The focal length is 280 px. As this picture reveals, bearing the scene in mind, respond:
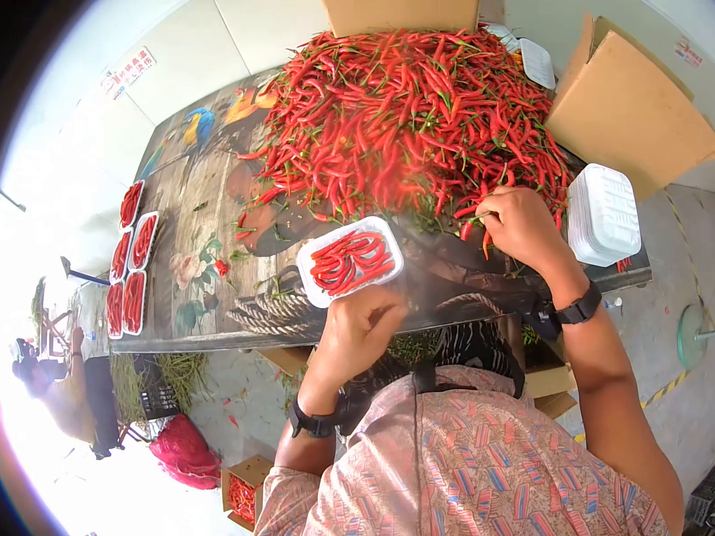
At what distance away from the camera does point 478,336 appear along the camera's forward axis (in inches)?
19.60

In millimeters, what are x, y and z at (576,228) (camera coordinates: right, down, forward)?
(317, -66, 306)

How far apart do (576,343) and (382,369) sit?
0.373m

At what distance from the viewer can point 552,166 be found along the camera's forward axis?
1.156 feet

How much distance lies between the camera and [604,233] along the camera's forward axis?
0.247 m

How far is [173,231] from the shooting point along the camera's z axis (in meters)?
0.477

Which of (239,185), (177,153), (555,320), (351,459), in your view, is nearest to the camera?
(351,459)

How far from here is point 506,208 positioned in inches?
10.02

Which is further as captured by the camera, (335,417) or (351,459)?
(335,417)

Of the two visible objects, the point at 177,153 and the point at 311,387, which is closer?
the point at 311,387

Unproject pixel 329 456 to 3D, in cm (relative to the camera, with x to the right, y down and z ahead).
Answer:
(-4.7, 23.9, 29.3)

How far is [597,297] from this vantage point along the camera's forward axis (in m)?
0.212

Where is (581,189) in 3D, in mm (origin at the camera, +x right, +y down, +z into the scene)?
(315, -122, 287)

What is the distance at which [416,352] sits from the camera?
1009 millimetres

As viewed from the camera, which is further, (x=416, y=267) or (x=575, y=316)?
(x=416, y=267)

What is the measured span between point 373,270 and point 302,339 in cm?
14.0

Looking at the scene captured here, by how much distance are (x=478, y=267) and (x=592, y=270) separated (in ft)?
0.688

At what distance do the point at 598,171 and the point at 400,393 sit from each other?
0.447m

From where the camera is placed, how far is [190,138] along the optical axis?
1.813 ft

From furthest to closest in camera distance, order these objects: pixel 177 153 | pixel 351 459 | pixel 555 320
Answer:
pixel 177 153 > pixel 555 320 > pixel 351 459

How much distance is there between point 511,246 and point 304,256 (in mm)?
269

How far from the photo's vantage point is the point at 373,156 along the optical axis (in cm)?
37.4

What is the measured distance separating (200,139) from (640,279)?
981 mm
